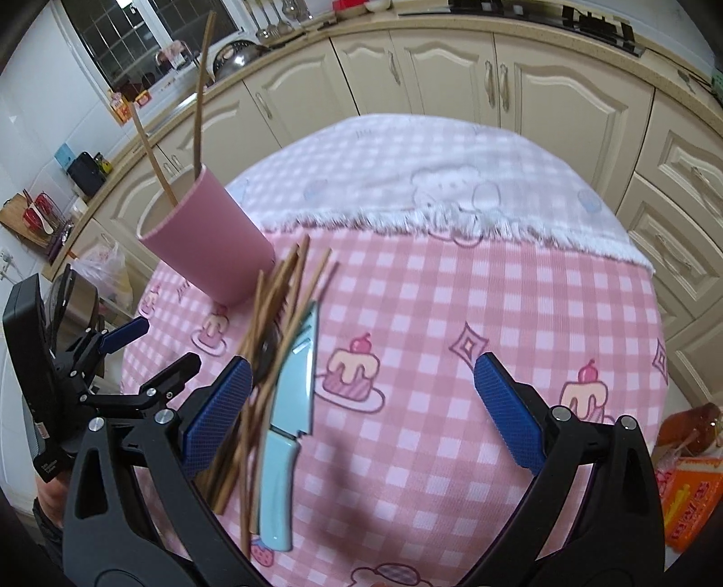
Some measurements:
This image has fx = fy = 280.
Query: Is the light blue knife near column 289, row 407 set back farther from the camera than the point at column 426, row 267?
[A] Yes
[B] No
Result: [B]
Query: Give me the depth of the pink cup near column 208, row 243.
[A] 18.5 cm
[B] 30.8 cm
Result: [A]
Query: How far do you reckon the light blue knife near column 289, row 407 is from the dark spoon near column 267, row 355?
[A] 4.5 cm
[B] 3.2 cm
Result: [A]
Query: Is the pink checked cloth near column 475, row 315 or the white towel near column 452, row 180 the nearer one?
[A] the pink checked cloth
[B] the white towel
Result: [A]
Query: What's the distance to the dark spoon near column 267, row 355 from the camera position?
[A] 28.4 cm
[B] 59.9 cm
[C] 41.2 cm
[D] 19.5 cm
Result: [D]
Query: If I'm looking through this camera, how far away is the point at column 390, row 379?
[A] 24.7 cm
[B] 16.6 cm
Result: [B]
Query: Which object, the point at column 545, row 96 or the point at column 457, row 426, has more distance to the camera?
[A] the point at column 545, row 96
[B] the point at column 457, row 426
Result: [A]
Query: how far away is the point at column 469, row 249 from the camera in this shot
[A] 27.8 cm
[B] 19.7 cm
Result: [B]
